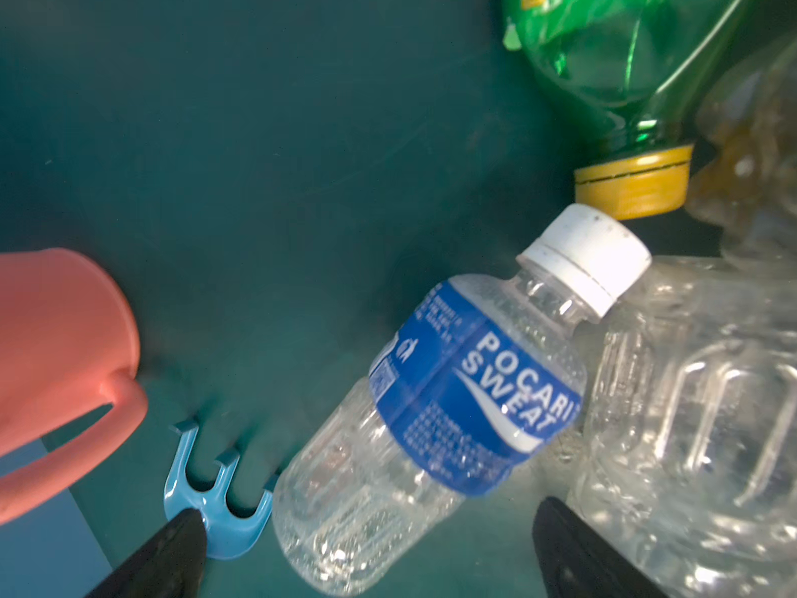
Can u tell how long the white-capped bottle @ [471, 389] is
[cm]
15.8 cm
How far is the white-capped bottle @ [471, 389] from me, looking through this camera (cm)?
10.0 cm
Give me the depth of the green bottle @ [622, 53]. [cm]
10.0 cm
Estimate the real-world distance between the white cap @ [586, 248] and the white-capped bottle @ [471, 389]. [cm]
5.3 cm
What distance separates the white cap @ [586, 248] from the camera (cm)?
10.1 cm
